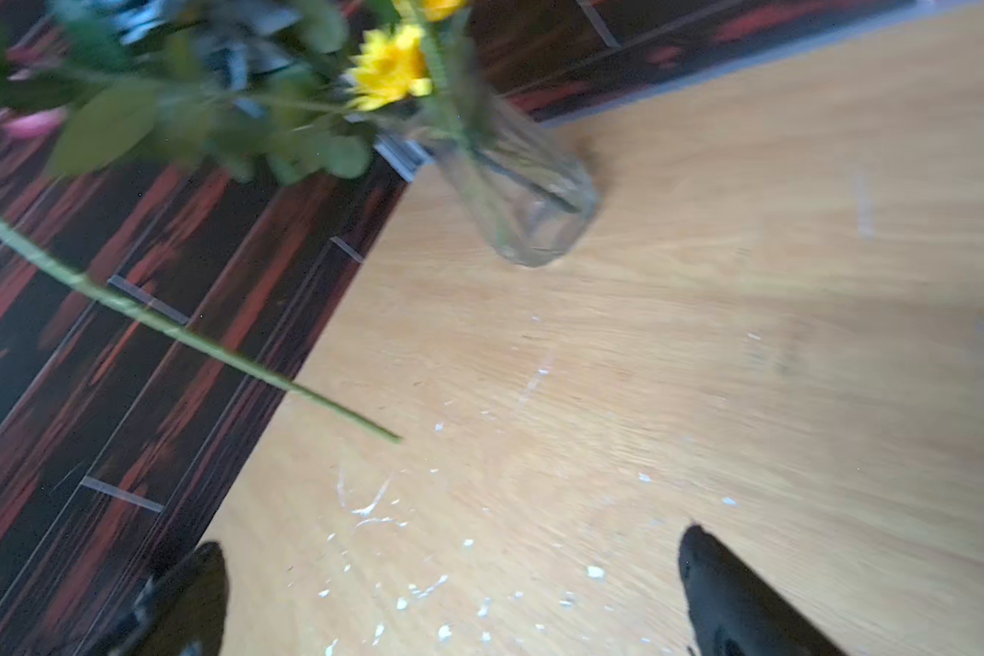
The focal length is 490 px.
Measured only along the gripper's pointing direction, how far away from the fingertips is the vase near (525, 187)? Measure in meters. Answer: 0.345 m
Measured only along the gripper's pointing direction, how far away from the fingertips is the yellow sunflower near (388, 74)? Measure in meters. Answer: 0.325 m
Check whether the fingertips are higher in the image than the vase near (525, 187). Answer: No
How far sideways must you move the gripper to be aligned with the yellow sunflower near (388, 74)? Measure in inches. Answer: 1.7 in to the left
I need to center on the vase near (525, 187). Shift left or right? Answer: Right
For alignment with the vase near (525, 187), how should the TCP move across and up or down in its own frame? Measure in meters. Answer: 0.066 m to the right, 0.031 m down
